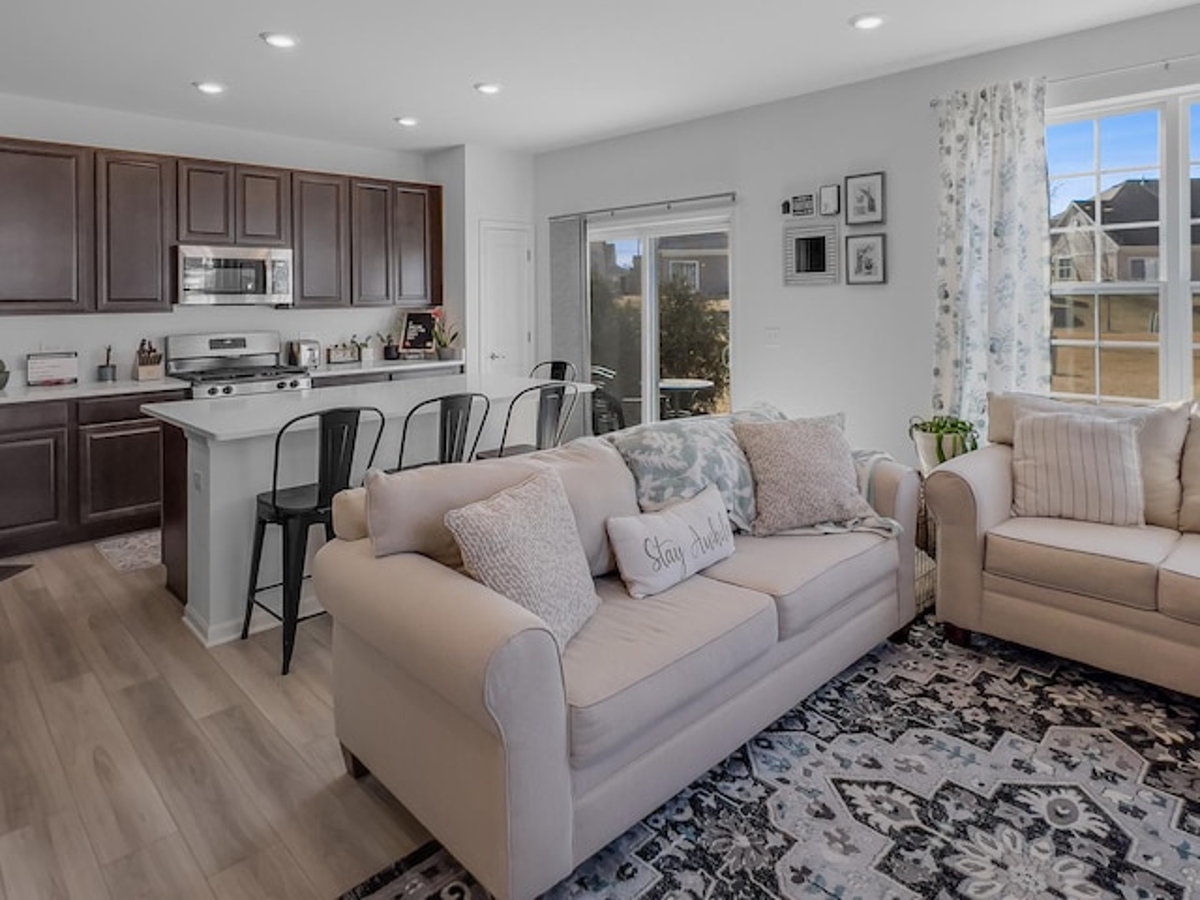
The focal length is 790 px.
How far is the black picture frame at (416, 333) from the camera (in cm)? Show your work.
Edges: (418, 311), (418, 350)
Actual span ≈ 33.0 cm
Span in the image = 350 − 311 = 39 px
Distance from the camera = focal length × actual span ÷ span in the image = 790 × 33.0 ÷ 39 = 668.5 cm
